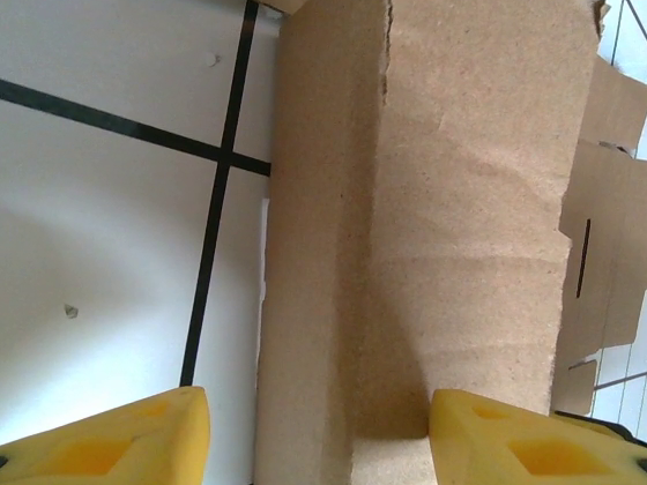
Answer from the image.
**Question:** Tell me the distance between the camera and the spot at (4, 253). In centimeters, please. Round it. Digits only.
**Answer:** 9

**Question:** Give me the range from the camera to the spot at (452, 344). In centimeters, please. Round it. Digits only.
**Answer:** 10

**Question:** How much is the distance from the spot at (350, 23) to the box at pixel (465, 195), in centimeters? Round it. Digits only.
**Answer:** 5

